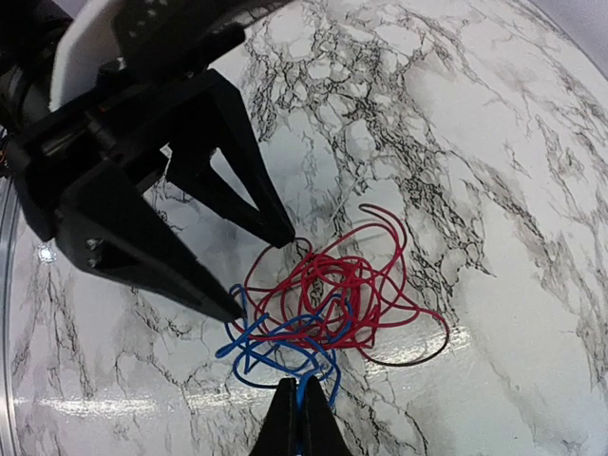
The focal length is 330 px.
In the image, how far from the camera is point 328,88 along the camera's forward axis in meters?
0.27

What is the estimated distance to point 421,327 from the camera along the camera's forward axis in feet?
0.61

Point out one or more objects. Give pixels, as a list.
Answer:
- red cable (366,275)
- blue cable (256,347)

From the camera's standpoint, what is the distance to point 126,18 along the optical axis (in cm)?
6.3

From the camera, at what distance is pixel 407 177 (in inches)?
8.89

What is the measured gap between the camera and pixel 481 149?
22.5 centimetres

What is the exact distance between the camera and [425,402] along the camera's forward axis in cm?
16.7

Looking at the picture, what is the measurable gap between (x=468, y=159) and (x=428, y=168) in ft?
0.12

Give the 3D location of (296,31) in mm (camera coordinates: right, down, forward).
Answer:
(1, -211, 314)

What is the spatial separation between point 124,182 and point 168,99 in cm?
4.2

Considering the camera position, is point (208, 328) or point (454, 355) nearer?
point (454, 355)

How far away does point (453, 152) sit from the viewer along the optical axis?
0.23 metres

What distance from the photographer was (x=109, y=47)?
80 millimetres

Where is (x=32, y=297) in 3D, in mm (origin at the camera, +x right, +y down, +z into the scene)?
(-253, 70, 239)

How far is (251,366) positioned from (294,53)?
0.28 metres

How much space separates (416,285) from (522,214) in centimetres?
10.1

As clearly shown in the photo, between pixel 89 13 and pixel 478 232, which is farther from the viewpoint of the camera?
pixel 478 232

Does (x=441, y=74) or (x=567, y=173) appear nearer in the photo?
(x=567, y=173)
